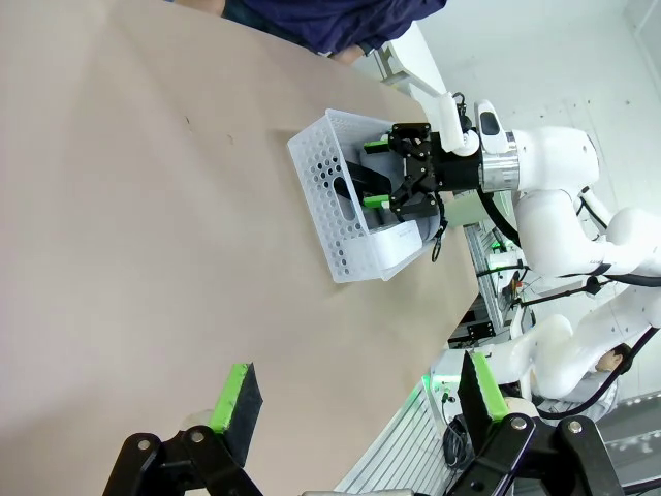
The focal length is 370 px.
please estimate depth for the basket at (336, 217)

around 449 mm

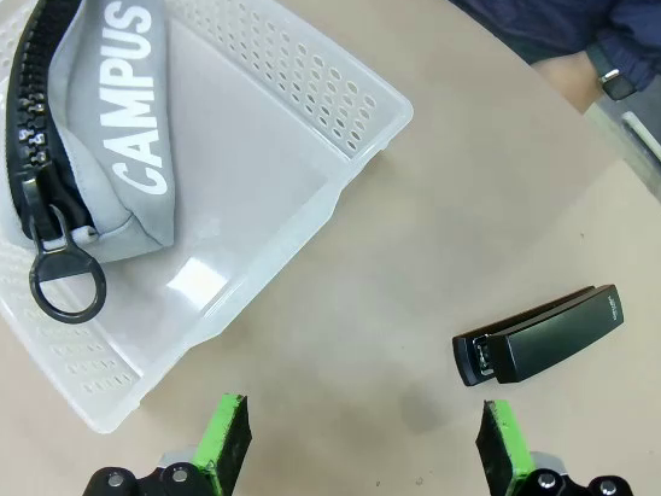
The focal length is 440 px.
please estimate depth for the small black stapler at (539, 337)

around 217 mm

